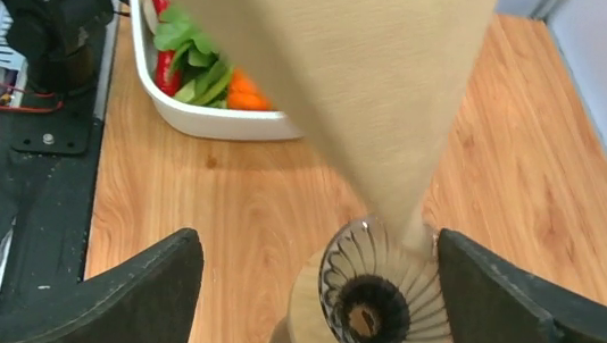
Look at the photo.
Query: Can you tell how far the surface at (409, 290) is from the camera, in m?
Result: 0.354 m
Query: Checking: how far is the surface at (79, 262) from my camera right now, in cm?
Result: 45.7 cm
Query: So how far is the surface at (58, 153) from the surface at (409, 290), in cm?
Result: 37.4 cm
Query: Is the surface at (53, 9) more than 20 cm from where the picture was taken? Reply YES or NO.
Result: YES
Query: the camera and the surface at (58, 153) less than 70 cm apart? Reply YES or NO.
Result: YES
